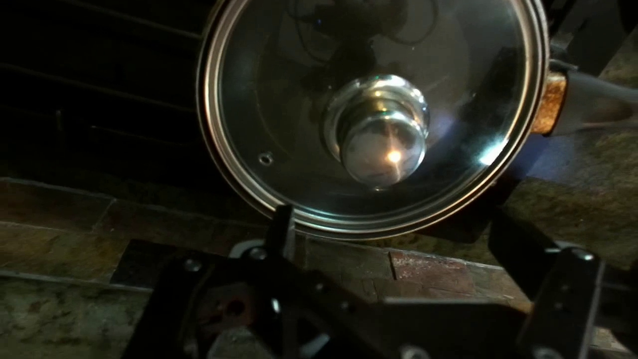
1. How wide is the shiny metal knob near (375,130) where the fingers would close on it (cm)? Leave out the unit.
5.4
